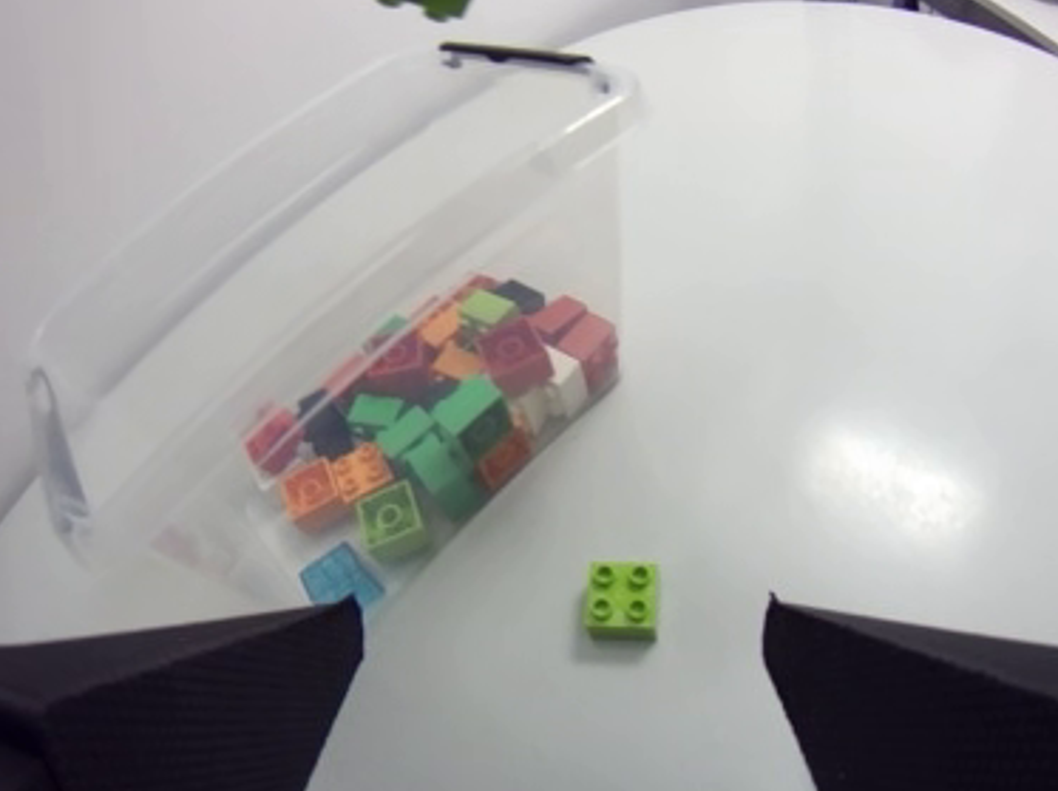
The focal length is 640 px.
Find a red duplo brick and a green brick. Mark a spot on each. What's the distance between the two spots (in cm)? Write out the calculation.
Red duplo brick: at (514, 355), depth ≈ 28.8 cm
Green brick: at (622, 582), depth ≈ 28.5 cm
Difference across the image ≈ 11.3 cm
Depth difference = 28.8 - 28.5 = 0.3 cm
Total distance = √(difference across the image² + depth difference²) = √(11.3² + 0.3²) = 11.3 cm
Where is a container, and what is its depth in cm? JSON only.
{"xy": [319, 361], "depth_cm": 18.8}
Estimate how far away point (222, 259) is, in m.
0.304
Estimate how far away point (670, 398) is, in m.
0.361
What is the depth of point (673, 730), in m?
0.260
